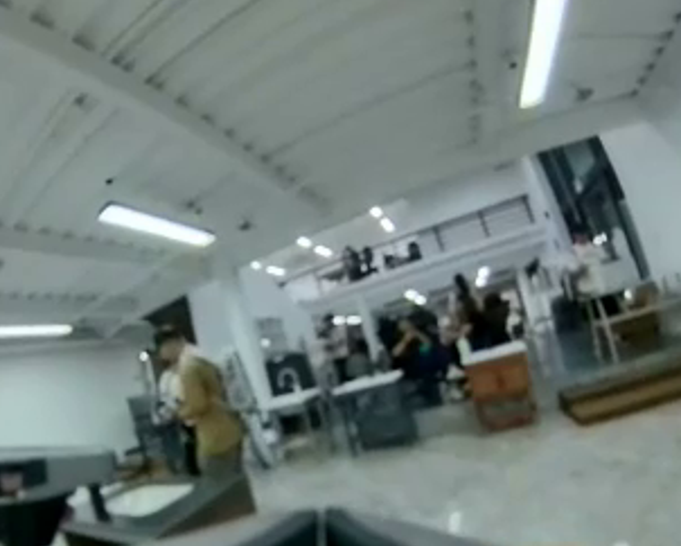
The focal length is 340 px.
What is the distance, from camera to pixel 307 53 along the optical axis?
1979 mm

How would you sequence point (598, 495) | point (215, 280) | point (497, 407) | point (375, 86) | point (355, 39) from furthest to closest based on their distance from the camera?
point (215, 280) > point (497, 407) > point (375, 86) > point (355, 39) > point (598, 495)

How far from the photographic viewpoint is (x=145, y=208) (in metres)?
2.909

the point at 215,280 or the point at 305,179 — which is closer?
the point at 305,179

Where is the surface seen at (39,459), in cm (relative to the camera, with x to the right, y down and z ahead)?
(-20.0, 11.2, 15.2)

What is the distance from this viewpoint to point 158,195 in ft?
9.235

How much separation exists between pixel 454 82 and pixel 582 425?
2985 mm

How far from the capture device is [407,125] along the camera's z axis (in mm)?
3017

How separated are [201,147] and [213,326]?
124.92 inches

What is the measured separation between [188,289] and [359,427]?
10.134ft

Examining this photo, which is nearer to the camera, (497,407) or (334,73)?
(334,73)

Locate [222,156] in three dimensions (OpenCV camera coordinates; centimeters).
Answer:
(-82.5, -84.7, 234.2)

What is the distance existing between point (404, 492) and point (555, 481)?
1.070m

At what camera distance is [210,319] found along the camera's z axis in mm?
4754

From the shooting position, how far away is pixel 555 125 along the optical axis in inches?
128.48

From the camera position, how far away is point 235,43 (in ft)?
5.719

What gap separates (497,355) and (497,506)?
1557mm

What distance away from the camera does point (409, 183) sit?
147.33 inches

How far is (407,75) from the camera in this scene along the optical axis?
239.8 cm

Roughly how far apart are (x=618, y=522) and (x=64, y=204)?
421.4 centimetres

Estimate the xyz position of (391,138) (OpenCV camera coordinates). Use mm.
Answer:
(473, -1262, 3168)

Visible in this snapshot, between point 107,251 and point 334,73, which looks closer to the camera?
point 334,73

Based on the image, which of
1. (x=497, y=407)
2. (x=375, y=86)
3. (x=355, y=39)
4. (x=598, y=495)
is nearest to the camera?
(x=598, y=495)
